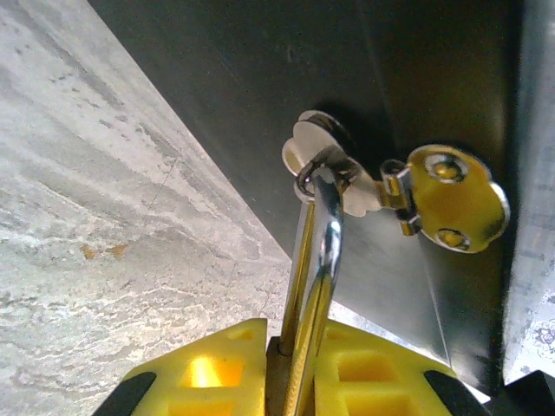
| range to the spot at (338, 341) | 75 mm |
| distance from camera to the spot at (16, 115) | 72 mm |
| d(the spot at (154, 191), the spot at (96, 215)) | 17 mm |
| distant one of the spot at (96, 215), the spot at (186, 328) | the spot at (186, 328) |
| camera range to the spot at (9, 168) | 74 mm |
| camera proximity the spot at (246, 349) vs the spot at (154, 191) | the spot at (246, 349) |
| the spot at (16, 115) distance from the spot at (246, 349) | 70 mm |
